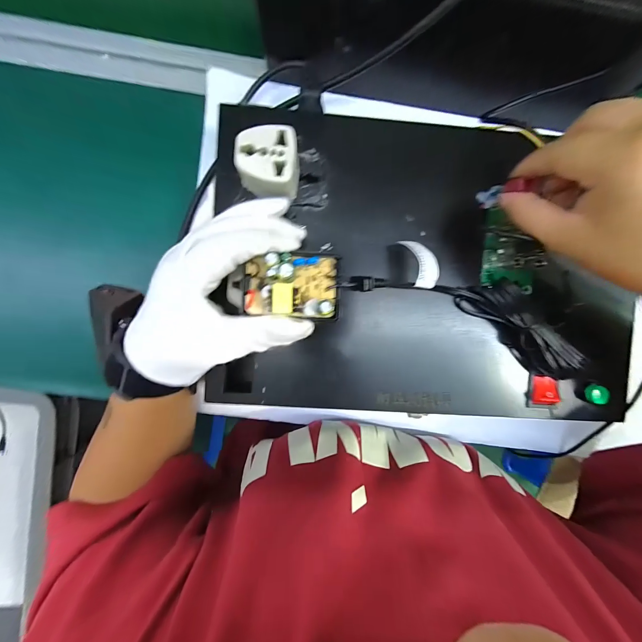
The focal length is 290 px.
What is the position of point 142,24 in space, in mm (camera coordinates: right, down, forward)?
(-538, -897, 863)

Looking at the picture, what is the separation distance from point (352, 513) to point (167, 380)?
0.487ft

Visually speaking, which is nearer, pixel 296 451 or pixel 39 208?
pixel 296 451

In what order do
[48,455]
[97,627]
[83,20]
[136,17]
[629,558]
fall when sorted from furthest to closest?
1. [136,17]
2. [83,20]
3. [48,455]
4. [629,558]
5. [97,627]

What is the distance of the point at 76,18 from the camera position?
75.6cm

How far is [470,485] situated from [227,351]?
204 mm

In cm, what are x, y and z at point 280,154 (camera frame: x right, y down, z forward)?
(-2.6, -10.7, 18.4)

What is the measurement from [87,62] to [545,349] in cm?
45.5

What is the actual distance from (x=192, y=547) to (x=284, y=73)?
37.9cm

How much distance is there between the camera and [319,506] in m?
0.183

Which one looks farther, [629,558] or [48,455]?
[48,455]

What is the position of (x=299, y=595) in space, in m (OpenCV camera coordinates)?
(-0.011, 0.136, 0.141)

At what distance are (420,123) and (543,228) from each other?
128mm

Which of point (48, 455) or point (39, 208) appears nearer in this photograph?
point (48, 455)

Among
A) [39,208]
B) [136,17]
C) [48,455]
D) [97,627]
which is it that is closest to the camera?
[97,627]

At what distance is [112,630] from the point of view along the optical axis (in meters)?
0.139

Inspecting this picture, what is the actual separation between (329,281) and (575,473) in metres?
0.332

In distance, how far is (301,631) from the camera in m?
0.129

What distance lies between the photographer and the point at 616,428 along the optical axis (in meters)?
0.301

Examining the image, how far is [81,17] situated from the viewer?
76.3 centimetres

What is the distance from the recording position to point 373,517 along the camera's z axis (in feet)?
0.621

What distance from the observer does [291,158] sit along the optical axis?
0.184 metres

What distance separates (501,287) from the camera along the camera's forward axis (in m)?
0.213
